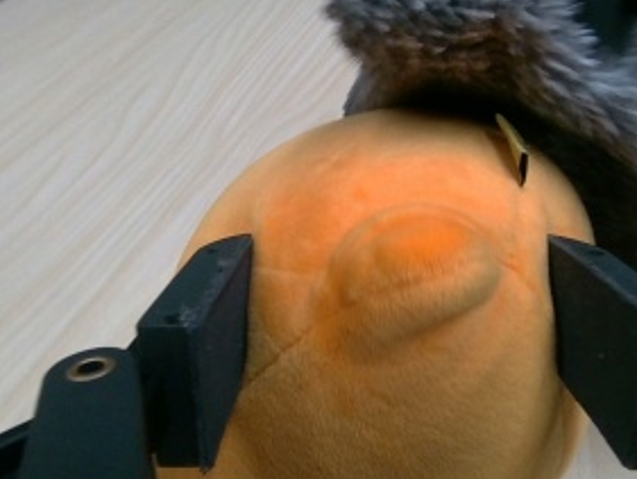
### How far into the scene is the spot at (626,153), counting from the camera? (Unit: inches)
About 3.8 inches.

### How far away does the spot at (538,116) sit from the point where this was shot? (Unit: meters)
About 0.094 meters.

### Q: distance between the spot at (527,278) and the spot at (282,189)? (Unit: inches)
About 1.9 inches.

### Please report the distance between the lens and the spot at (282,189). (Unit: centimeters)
About 9.7 centimeters.

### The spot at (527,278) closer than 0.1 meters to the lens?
Yes.

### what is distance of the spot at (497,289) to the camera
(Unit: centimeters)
About 8.2 centimeters.

